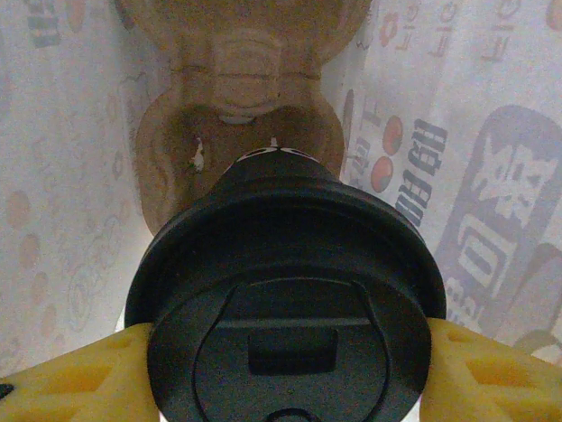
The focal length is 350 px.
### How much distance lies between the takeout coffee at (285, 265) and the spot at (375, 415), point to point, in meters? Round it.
Around 0.05 meters.

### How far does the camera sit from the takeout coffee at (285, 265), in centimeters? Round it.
Around 7 centimeters.

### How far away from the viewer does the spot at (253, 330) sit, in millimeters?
Around 72 millimeters.

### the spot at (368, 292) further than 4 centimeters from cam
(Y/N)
Y.

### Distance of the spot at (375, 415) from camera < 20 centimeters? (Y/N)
Y.

